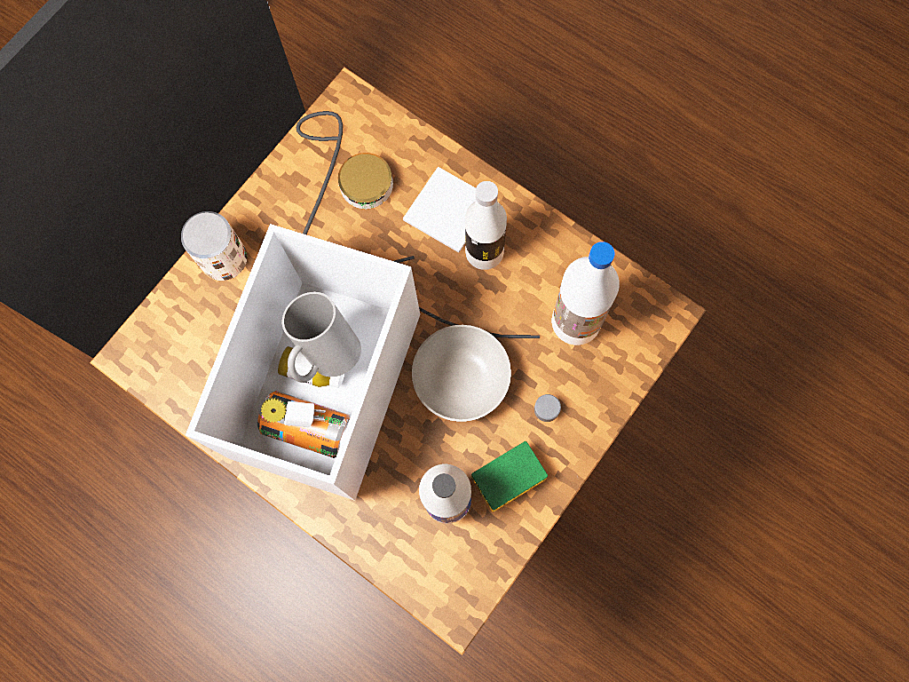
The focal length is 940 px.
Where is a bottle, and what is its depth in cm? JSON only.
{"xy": [586, 296], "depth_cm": 123.4}
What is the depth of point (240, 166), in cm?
184.0
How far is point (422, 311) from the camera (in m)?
1.45
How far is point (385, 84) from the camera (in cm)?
237.2
